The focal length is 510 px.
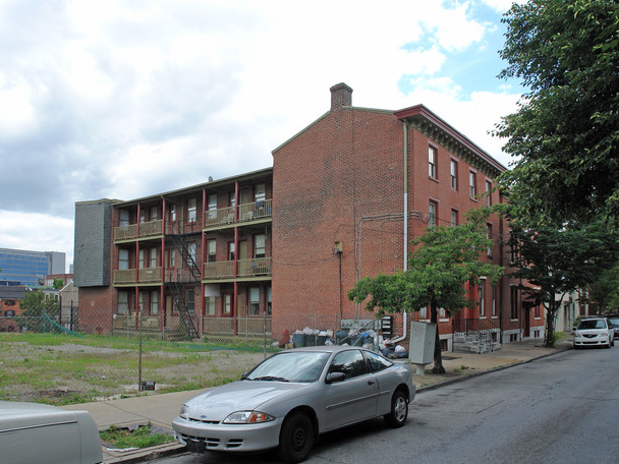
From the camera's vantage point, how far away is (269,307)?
2902 centimetres

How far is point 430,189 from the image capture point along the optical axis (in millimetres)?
23222

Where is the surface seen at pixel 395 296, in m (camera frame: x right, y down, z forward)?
(2.47, 1.86, 14.59)

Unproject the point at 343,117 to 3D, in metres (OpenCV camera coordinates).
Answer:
(1.64, -5.49, 24.29)

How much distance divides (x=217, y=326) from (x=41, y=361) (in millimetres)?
13594

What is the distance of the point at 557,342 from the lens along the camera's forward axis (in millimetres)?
32582

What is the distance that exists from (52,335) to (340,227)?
67.4ft

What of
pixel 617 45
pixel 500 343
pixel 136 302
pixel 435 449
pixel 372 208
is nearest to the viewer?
pixel 435 449

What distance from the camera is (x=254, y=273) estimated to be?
1113 inches

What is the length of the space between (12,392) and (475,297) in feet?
74.5

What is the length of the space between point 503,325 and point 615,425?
75.8 ft

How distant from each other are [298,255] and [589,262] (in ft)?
51.6

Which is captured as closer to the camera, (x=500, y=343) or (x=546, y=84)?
(x=546, y=84)

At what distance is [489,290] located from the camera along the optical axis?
29.2m

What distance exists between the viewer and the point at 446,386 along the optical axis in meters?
14.0

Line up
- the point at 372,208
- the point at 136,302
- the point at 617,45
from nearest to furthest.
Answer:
the point at 617,45 → the point at 372,208 → the point at 136,302

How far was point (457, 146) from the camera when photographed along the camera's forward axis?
25.6 meters

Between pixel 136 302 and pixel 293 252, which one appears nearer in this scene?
pixel 293 252

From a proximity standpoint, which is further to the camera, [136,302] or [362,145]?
[136,302]

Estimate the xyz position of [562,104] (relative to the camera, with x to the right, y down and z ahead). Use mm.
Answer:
(4679, -2363, 9357)

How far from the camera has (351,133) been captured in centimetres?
2388

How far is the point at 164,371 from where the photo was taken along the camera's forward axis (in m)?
14.6

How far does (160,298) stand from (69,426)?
32.6m
